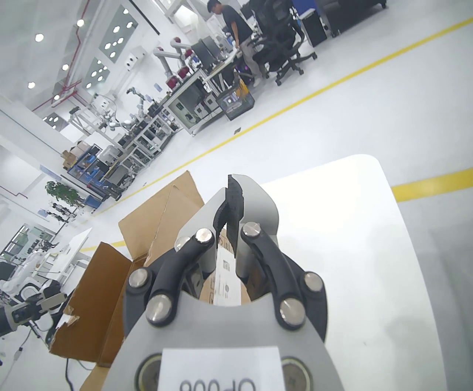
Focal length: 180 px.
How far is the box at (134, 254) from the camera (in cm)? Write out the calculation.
Actual size ≈ 40.5 cm
Endpoints: (76, 358), (177, 178)
Apparent size = √((177 - 76)² + (358 - 178)²) = 206 px
Depth = focal length × actual size / apparent size = 180 × 40.5 / 206 = 35.4 cm
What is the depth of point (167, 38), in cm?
444.5
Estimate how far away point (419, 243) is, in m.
0.689
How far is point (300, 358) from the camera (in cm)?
4.7
